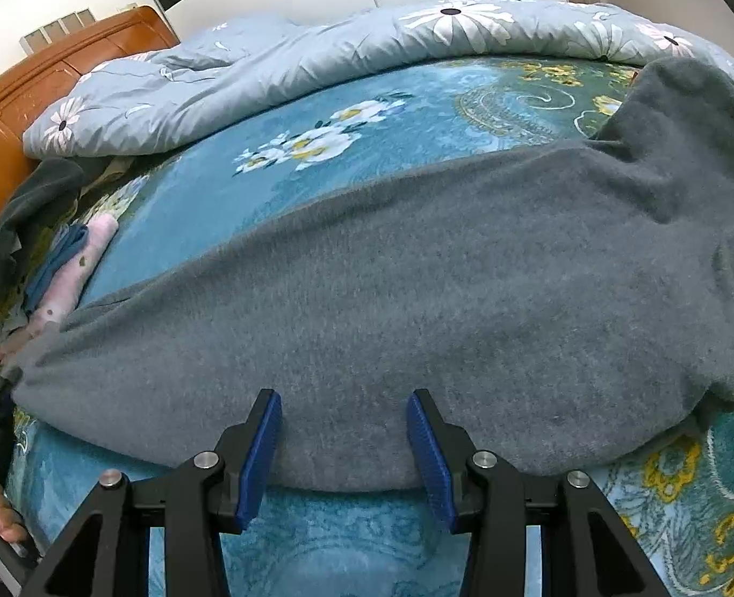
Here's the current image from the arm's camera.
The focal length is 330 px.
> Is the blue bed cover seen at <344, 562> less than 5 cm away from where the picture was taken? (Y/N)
N
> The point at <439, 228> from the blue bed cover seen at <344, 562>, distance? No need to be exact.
18 cm
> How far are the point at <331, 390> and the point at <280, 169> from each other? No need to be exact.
28 cm
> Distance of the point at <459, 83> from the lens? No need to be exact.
35 cm
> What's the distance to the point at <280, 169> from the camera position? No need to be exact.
34 cm
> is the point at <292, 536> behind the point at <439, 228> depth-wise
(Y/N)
N
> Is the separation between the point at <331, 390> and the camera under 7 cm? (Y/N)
N
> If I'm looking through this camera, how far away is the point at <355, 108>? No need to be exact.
38 cm
